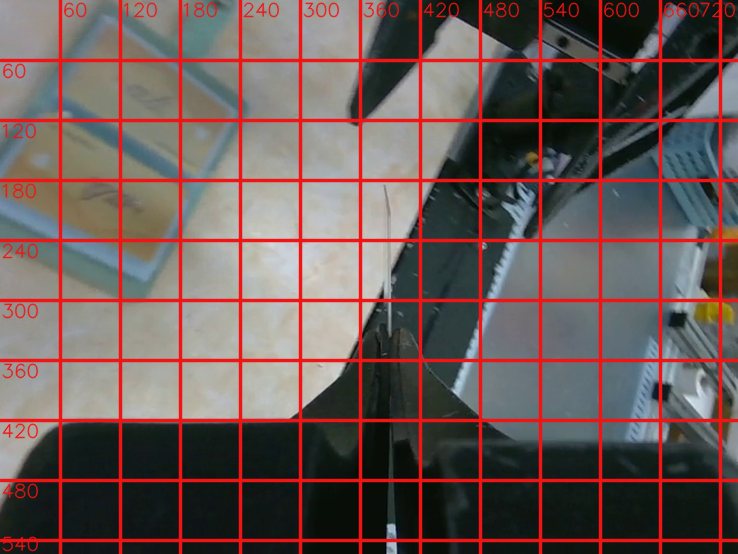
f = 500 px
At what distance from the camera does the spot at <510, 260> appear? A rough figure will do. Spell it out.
Fifty-four centimetres.
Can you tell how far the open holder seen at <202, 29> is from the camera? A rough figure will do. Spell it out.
Thirty-five centimetres.
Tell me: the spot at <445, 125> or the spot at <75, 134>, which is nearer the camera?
The spot at <75, 134>.
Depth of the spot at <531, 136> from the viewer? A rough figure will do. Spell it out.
Forty-eight centimetres.
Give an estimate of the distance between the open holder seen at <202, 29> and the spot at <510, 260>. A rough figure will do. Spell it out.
Thirty-six centimetres.
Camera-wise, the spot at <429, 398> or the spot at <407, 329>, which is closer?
The spot at <429, 398>.
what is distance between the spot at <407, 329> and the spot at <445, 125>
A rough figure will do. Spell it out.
Twenty-one centimetres.
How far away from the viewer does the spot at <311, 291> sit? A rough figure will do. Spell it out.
Forty centimetres.
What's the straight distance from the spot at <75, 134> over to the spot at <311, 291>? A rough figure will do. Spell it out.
Nineteen centimetres.
